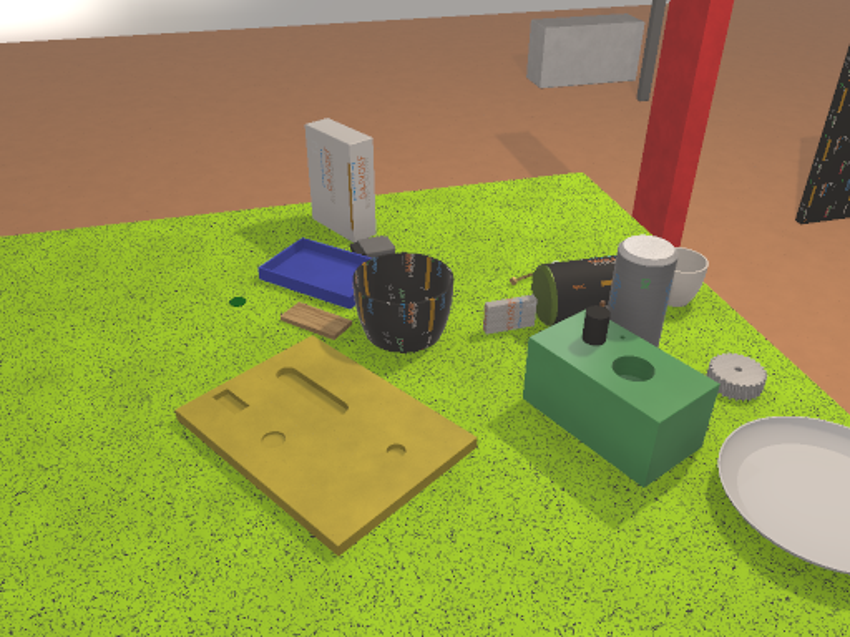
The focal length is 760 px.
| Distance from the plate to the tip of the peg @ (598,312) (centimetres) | 2.8 centimeters |
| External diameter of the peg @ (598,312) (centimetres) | 2.1 centimeters |
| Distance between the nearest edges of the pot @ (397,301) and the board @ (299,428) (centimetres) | 3.7 centimeters |
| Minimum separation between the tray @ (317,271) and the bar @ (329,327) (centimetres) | 2.3 centimeters |
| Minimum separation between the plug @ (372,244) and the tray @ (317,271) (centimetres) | 0.7 centimeters |
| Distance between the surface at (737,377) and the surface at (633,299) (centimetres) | 13.2 centimeters |
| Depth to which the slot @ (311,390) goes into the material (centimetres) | 0.8 centimeters |
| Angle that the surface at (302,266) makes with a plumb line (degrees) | 90° |
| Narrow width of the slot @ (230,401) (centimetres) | 1.6 centimeters |
